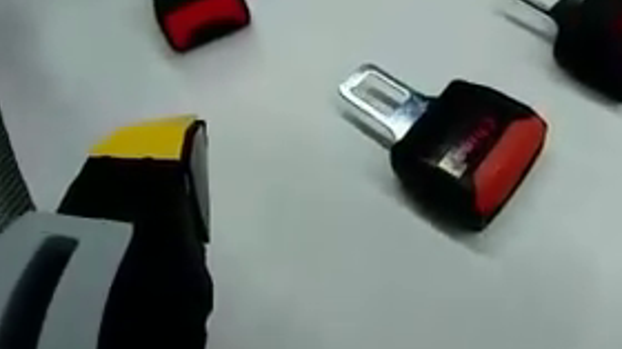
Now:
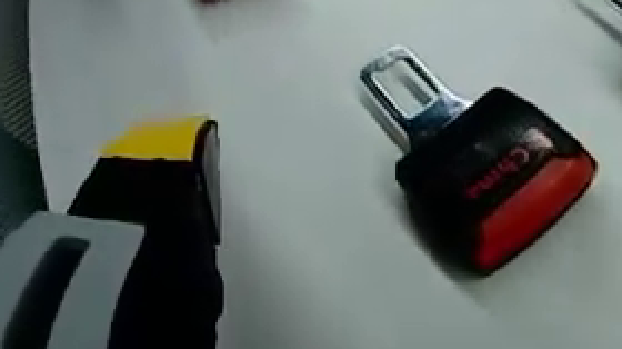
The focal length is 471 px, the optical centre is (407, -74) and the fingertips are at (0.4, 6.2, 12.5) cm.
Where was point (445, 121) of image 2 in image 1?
[418, 113]
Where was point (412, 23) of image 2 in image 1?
[369, 45]
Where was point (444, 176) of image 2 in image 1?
[429, 156]
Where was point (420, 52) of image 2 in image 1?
[382, 66]
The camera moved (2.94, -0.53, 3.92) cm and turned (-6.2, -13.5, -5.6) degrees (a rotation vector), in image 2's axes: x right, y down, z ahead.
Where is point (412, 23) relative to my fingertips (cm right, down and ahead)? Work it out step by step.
Same point in image 1: (369, 45)
Lens distortion: small
Corrected for the turn = (369, 45) rotated by (6.2, 13.5, 5.6) degrees = (471, -6)
Disparity in x = 471 − 412 = 59 px
Pixels from centre = 471 − 407 = 64 px
Depth = (focal length × move right − pixels from centre × move ahead) ÷ disparity = (471 × 2.94 − 64 × 3.92) ÷ 59 = (1384.74 − 250.88) ÷ 59 = 1133.86 ÷ 59 = 19.2 cm
Right of the camera = (x − centre x) × depth ÷ focal length = (412 − 407) × 19.2 ÷ 471 = 0.2 cm
Down from the camera = (y − centre y) × depth ÷ focal length = (23 − (-74)) × 19.2 ÷ 471 = 4.0 cm
Offset = (right, down, depth) − fingertips = (0.2, 4.0, 19.2) − (0.4, 6.2, 12.5) = (-0.2, -2.2, 6.7) cm
Would the fingertips close on that exact spot? no
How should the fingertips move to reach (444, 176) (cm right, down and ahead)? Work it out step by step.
Same point in image 1: (429, 156)
Lens distortion: large, but it has little effect on this depth
Corrected for the turn = (429, 156) rotated by (6.2, 13.5, 5.6) degrees = (520, 109)
Disparity in x = 520 − 444 = 76 px
Pixels from centre = 520 − 407 = 113 px
Depth = (focal length × move right − pixels from centre × move ahead) ÷ disparity = (471 × 2.94 − 113 × 3.92) ÷ 76 = (1384.74 − 442.96) ÷ 76 = 941.78 ÷ 76 = 12.4 cm
Right of the camera ≈ 1.1 cm
Down from the camera ≈ 7.4 cm
Offset = (right, down, depth) − fingertips = (1.1, 7.4, 12.4) − (0.4, 6.2, 12.5) = (0.7, 1.2, -0.1) cm
Would the fingertips close on that exact spot? maybe
